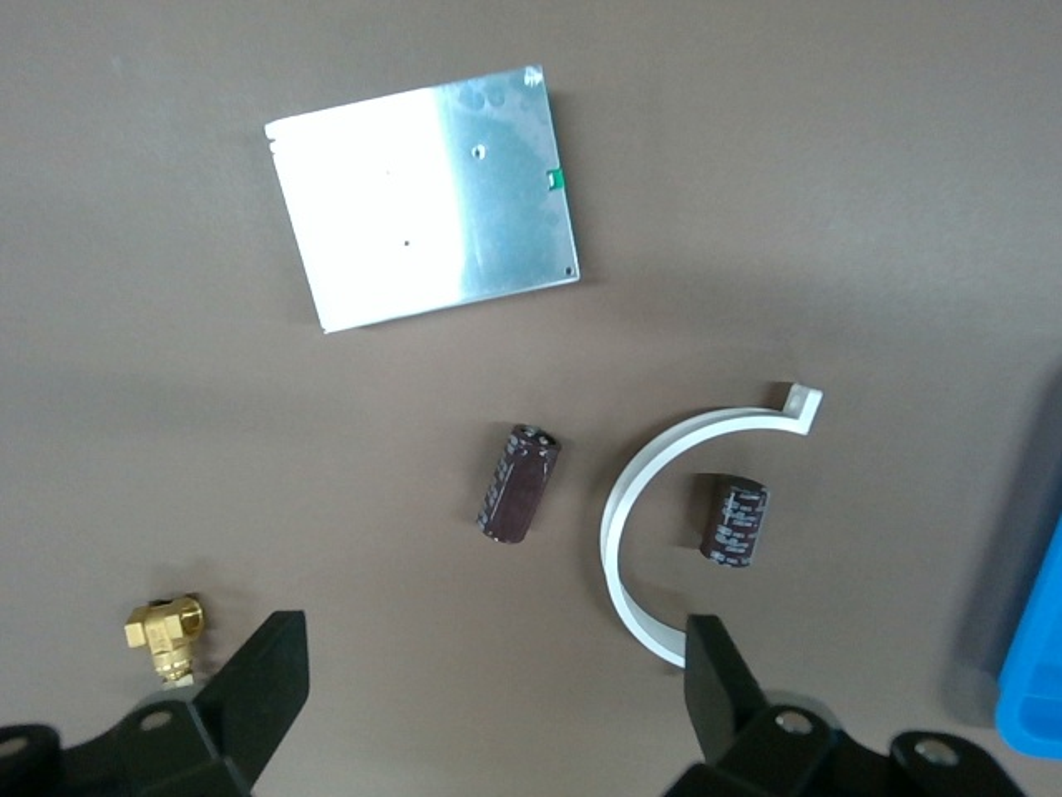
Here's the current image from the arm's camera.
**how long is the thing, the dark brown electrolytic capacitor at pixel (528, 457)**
6.6 cm

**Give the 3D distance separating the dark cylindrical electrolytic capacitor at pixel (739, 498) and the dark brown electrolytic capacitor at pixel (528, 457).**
12.0 cm

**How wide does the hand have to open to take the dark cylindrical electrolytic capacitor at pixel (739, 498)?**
2.7 cm

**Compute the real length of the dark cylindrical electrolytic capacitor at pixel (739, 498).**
4.9 cm

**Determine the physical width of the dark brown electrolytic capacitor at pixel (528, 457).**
2.8 cm

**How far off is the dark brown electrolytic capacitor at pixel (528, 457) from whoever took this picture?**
35.1 cm

